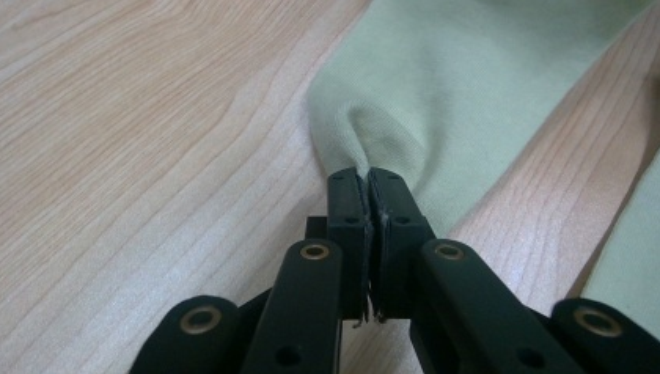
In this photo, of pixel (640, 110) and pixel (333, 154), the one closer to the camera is pixel (333, 154).
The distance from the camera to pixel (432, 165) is ten centimetres.
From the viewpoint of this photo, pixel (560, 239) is eleven centimetres away.
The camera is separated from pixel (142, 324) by ten centimetres.
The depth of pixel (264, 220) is eleven centimetres.
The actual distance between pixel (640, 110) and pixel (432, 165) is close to nine centimetres.
